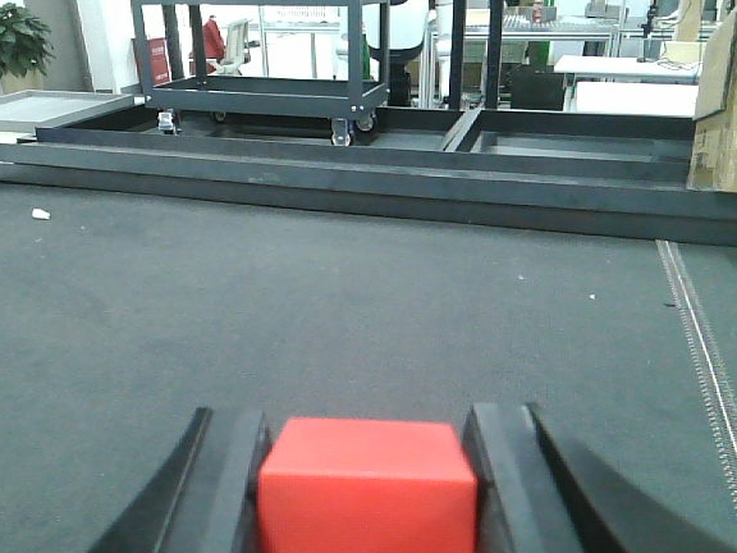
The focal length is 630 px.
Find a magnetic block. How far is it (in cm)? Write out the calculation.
Pixel: (366, 502)
Opposite edges: (259, 511), (475, 511)
Size in pixels = 475 − 259 = 216 px
Real size ≈ 3.2 cm
Distance = focal length × real size ÷ size in pixels = 630 × 3.2 ÷ 216 = 9.3 cm
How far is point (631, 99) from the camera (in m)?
2.080
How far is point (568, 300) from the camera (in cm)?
78.7
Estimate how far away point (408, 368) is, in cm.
66.5
